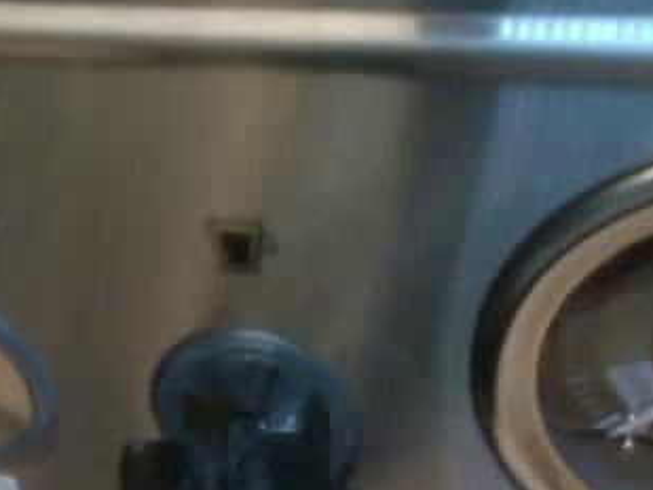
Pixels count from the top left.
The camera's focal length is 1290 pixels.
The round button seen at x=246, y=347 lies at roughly 116 mm from the camera.
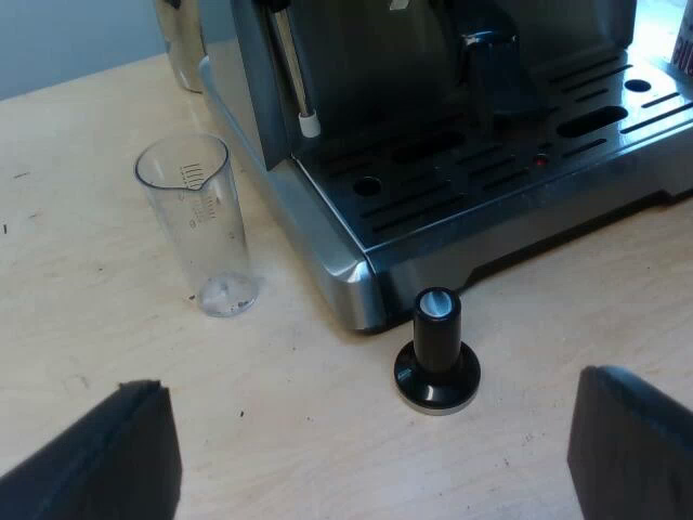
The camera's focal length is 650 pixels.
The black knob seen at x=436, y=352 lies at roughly 349 mm from the camera.
